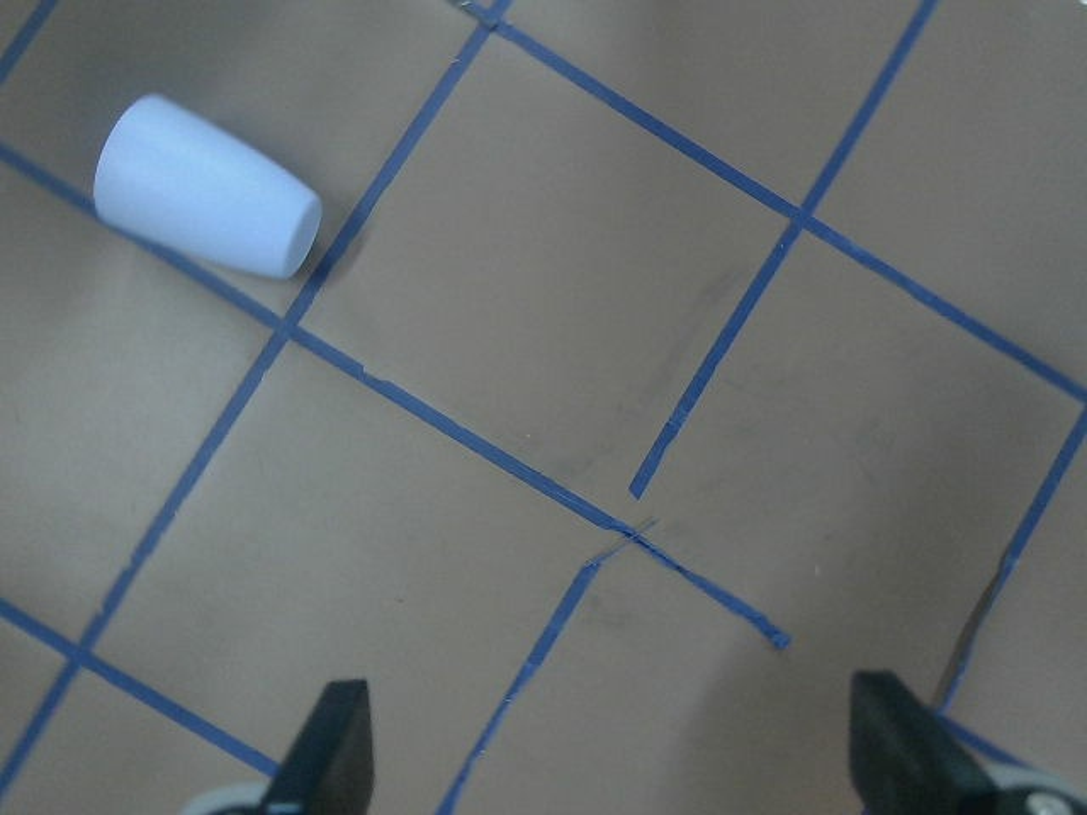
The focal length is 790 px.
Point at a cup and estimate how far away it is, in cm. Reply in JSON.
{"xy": [179, 182], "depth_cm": 43.1}
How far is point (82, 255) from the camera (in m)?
0.494
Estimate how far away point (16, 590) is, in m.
0.483
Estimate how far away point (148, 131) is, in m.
0.428
